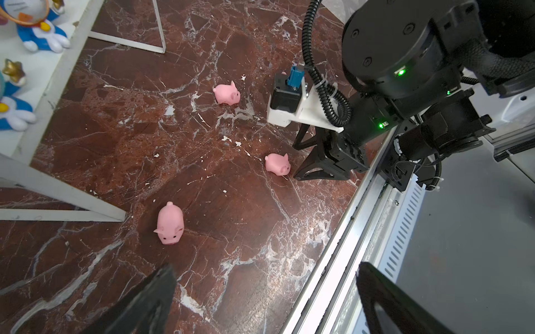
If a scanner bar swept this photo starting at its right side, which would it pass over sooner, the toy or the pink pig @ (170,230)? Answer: the toy
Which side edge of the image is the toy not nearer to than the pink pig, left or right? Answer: left
